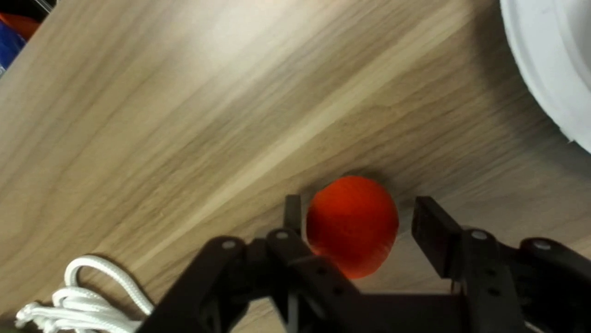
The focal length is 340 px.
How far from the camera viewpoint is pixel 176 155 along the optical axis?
0.616 feet

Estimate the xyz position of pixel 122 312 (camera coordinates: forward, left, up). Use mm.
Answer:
(234, 121, -99)

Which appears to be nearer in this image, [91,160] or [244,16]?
[244,16]

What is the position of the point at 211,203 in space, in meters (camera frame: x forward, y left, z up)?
(0.196, 0.049, -0.020)

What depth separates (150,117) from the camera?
182 mm

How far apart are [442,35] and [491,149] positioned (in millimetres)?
59

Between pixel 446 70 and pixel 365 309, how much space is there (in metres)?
0.119

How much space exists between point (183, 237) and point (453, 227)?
0.152 m

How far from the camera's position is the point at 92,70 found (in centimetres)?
17.7

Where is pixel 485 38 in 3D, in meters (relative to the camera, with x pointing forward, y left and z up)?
(0.147, -0.082, 0.056)

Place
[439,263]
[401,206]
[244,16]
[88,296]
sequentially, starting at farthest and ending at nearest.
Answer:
[88,296] → [401,206] → [244,16] → [439,263]

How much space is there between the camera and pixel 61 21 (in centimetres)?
17.1

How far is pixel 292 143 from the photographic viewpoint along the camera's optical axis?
176 millimetres

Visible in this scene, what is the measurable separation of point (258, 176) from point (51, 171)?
0.128m

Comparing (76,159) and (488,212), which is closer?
(488,212)

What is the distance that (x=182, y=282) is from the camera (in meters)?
0.097

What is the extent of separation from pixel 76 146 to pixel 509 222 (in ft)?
0.789

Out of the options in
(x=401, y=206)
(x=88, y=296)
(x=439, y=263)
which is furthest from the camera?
(x=88, y=296)

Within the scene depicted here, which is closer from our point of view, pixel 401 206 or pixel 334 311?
pixel 334 311

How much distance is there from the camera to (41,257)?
0.753 feet

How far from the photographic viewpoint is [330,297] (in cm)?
8.5

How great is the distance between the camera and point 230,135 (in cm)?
17.9
